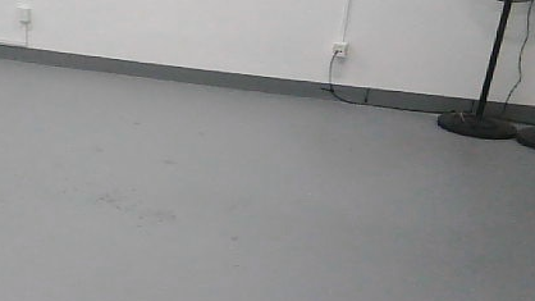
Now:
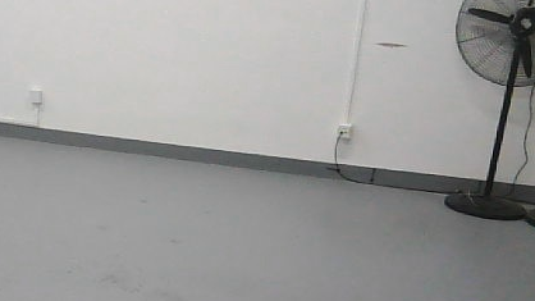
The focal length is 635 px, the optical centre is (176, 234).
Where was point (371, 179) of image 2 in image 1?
[365, 100]
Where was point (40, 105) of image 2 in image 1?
[28, 24]
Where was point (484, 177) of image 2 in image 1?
[477, 96]
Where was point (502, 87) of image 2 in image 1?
[500, 3]
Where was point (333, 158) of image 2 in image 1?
[327, 78]
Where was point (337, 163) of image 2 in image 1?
[331, 83]
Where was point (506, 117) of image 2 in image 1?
[502, 34]
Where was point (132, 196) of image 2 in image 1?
[125, 118]
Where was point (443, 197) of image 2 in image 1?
[435, 117]
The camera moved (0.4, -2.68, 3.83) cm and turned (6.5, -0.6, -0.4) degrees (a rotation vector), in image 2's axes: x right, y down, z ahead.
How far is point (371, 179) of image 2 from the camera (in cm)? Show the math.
In image 1: (365, 100)
Lens distortion: small
Corrected for the turn = (365, 100) rotated by (-6.5, 0.6, 0.4) degrees = (370, 175)
Parallax in y = 175 − 179 = -4 px, too small to triangulate
Estimated depth ≈ 387.2 cm
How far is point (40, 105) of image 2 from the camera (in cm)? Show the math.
In image 1: (28, 24)
Lens distortion: small
Corrected for the turn = (28, 24) rotated by (-6.5, 0.6, 0.4) degrees = (41, 101)
Parallax in y = 101 − 105 = -4 px, too small to triangulate
Estimated depth ≈ 442.2 cm
